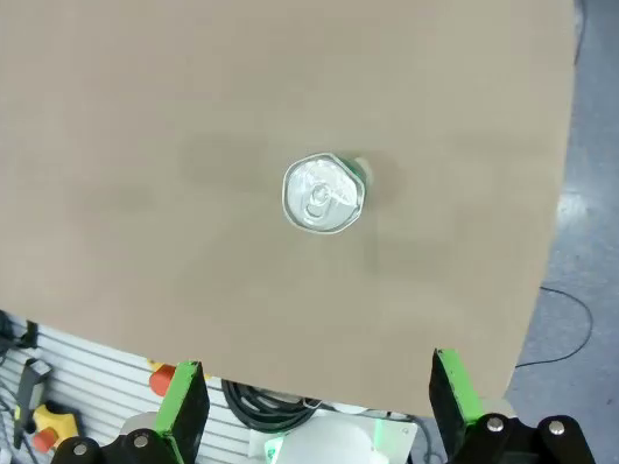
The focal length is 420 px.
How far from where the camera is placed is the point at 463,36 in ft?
1.135

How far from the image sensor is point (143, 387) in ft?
2.019

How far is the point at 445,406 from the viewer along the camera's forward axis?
11.3 centimetres

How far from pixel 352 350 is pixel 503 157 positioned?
24.1 cm

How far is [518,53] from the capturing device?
339 mm

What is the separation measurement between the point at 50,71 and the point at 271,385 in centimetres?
46.0

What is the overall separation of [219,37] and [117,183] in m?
0.195

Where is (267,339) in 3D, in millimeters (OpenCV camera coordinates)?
(-44, 115, 440)

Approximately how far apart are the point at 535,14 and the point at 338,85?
0.686 feet

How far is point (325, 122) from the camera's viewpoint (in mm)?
384

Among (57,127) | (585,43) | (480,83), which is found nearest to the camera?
(480,83)

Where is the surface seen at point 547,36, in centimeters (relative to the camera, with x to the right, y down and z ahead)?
(23.0, -18.4, 33.0)

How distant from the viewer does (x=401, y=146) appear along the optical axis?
37.7 centimetres

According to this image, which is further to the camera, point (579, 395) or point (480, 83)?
point (579, 395)

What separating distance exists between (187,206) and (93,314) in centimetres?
20.4

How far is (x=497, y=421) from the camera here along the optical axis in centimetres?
9.2

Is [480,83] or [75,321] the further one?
[75,321]

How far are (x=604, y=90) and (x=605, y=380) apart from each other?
100.2 cm

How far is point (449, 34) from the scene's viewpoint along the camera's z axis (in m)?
0.348

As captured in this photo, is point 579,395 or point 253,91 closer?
point 253,91

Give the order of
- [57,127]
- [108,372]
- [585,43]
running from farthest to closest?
1. [585,43]
2. [108,372]
3. [57,127]

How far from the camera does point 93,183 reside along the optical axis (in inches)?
17.46

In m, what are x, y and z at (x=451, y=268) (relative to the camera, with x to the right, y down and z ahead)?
(0.136, 0.035, 0.390)
